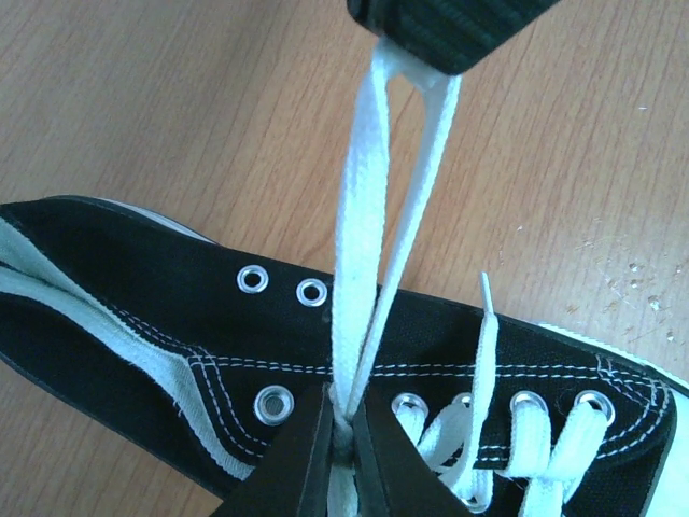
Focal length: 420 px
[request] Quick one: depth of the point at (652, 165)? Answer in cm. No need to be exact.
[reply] About 17 cm.
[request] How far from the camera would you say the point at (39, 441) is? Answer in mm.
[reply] Looks like 145 mm.
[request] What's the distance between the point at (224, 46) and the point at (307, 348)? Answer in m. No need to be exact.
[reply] approx 0.14 m
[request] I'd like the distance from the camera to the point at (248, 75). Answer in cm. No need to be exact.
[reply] I'd say 18 cm.
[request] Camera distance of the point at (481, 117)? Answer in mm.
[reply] That's 172 mm.
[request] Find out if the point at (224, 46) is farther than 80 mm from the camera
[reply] yep
